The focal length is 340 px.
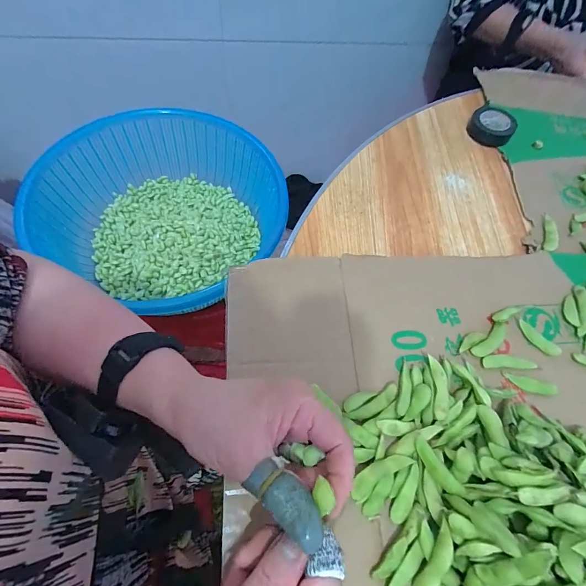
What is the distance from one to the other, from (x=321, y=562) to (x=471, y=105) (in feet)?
1.987

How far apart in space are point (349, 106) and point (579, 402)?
1069 mm

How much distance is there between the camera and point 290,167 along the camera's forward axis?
134.4cm

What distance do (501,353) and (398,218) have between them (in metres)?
0.185

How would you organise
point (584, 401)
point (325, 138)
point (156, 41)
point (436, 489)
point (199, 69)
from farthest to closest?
1. point (325, 138)
2. point (199, 69)
3. point (156, 41)
4. point (584, 401)
5. point (436, 489)

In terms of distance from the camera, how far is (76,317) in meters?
0.273

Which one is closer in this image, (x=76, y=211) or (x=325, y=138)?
(x=76, y=211)

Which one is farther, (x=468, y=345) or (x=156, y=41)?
(x=156, y=41)

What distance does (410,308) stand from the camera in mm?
341

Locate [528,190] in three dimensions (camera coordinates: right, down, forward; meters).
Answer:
(0.306, -0.134, 0.439)

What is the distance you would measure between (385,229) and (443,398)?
198 mm

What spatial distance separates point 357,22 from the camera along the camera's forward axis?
1.233 meters

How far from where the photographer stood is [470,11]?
2.279ft

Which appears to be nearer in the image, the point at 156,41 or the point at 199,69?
the point at 156,41

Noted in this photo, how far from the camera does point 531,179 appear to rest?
45.0 centimetres

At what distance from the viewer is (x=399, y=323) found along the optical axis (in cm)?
33.3

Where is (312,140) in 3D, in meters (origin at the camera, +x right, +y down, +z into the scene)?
(0.072, -0.556, 1.234)

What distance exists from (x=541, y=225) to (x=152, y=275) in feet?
1.852

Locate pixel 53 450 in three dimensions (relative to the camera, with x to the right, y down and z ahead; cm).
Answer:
(-16.2, 10.7, 22.8)

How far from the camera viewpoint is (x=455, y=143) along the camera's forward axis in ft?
1.572

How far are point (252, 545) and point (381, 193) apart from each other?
0.374m

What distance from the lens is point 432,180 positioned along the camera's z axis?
43.4cm

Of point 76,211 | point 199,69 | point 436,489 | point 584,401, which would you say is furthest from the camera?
point 199,69
